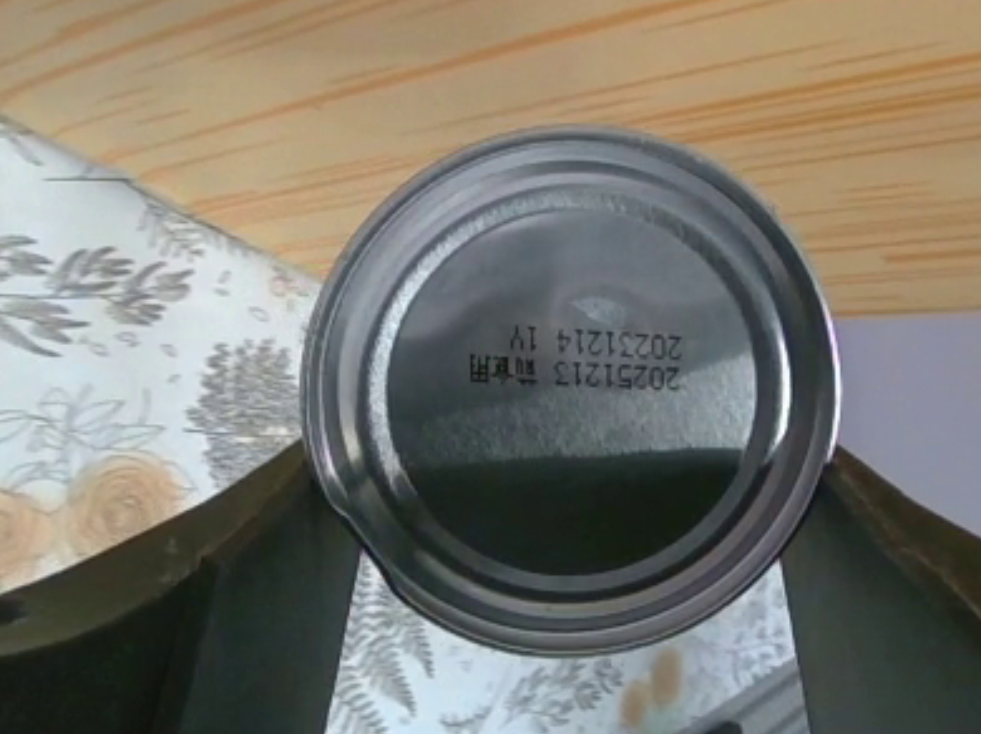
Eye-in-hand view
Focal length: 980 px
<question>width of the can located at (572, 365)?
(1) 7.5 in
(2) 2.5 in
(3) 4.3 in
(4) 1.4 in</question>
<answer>2</answer>
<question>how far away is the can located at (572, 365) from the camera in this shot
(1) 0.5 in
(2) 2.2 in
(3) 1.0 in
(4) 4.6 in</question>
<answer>4</answer>
